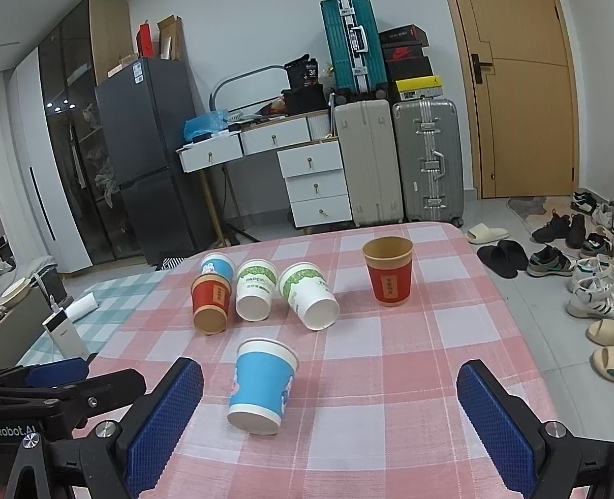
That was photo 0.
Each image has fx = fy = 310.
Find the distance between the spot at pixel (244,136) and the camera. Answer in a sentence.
Looking through the camera, the spot at pixel (244,136) is about 1.73m away.

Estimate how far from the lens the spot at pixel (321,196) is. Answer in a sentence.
The distance between the lens and the spot at pixel (321,196) is 1.82m.

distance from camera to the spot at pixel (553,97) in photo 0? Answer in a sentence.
The spot at pixel (553,97) in photo 0 has a depth from the camera of 1.61m.

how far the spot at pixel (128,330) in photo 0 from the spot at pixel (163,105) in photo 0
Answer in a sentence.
The 3D distance between the spot at pixel (128,330) in photo 0 and the spot at pixel (163,105) in photo 0 comes to 1.79m.

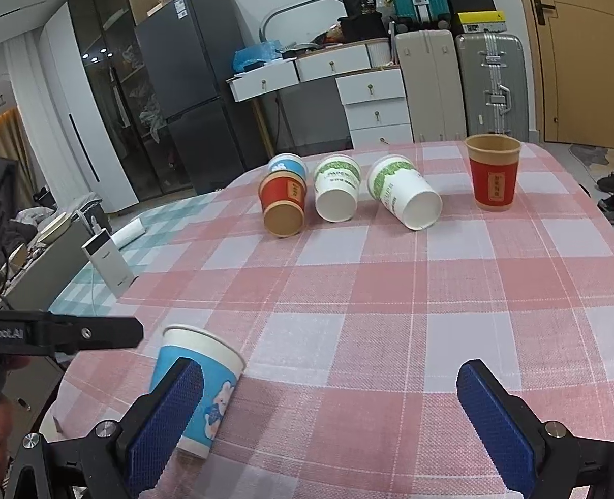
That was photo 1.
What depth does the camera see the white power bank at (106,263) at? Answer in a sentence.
The z-distance from the camera to the white power bank at (106,263) is 0.60m.

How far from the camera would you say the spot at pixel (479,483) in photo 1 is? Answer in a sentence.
The camera depth at the spot at pixel (479,483) in photo 1 is 0.12m.

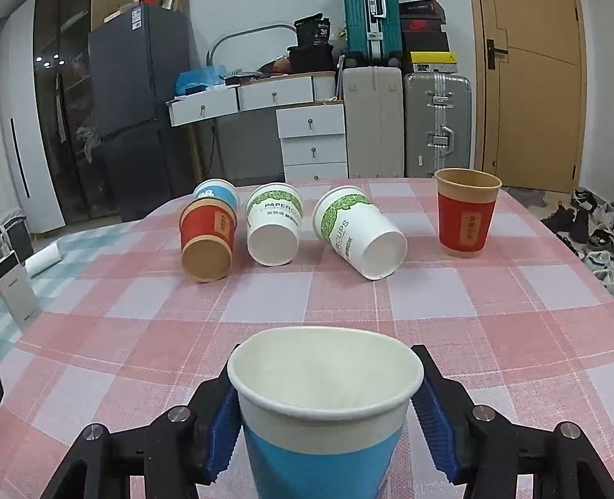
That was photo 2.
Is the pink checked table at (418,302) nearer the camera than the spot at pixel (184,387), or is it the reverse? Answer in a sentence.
Between the spot at pixel (184,387) and the pink checked table at (418,302), the nearer to the camera turns out to be the spot at pixel (184,387).

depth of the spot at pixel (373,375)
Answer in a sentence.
Along the camera's viewing axis, the spot at pixel (373,375) is 0.10m out.

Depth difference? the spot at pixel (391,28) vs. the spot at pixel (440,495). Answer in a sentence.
Subtracting the depth of the spot at pixel (440,495) from that of the spot at pixel (391,28) gives 1.17m.

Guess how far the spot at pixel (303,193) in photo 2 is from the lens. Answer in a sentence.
The camera sees the spot at pixel (303,193) in photo 2 at a depth of 0.56m.

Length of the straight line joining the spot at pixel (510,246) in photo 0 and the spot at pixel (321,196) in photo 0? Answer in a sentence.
The direct distance between the spot at pixel (510,246) in photo 0 and the spot at pixel (321,196) in photo 0 works out to 1.08m.

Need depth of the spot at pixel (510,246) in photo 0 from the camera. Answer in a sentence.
The range from the camera to the spot at pixel (510,246) in photo 0 is 1.28m.

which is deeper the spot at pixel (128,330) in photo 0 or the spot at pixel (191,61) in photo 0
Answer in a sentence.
Of the two, the spot at pixel (128,330) in photo 0 and the spot at pixel (191,61) in photo 0, the farther is the spot at pixel (191,61) in photo 0.

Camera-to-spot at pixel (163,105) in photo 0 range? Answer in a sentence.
Seen from the camera, the spot at pixel (163,105) in photo 0 lies at a depth of 1.79m.

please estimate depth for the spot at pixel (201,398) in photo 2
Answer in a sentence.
The range from the camera to the spot at pixel (201,398) in photo 2 is 0.09m.

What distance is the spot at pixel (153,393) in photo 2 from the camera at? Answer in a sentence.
Seen from the camera, the spot at pixel (153,393) in photo 2 lies at a depth of 0.20m.

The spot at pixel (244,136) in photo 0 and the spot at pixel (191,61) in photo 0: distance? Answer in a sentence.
The spot at pixel (244,136) in photo 0 and the spot at pixel (191,61) in photo 0 are 1.04m apart.

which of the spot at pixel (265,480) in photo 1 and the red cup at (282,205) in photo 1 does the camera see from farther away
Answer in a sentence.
Measured from the camera, the farther of the spot at pixel (265,480) in photo 1 and the red cup at (282,205) in photo 1 is the red cup at (282,205) in photo 1.

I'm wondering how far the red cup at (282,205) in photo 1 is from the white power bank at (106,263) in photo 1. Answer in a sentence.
Between the white power bank at (106,263) in photo 1 and the red cup at (282,205) in photo 1, the distance is 0.48m.

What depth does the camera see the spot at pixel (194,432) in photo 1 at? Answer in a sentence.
The spot at pixel (194,432) in photo 1 sits 0.18m from the camera.

